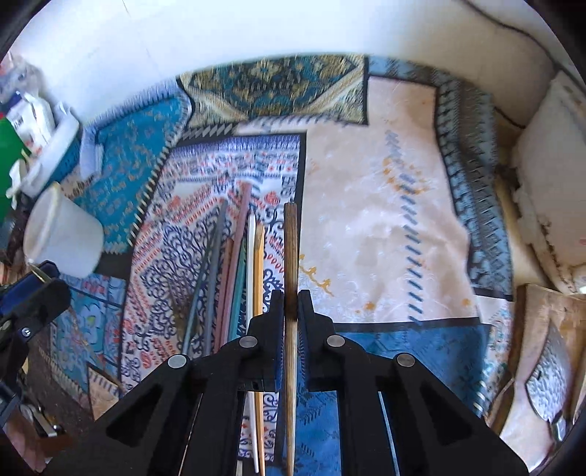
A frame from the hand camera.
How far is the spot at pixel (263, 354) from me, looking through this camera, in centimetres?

About 7cm.

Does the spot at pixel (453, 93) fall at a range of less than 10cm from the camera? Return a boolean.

False

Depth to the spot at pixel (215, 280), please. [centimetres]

About 18cm.

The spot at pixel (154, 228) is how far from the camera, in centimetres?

About 21cm.

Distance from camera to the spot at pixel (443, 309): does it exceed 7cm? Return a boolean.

True

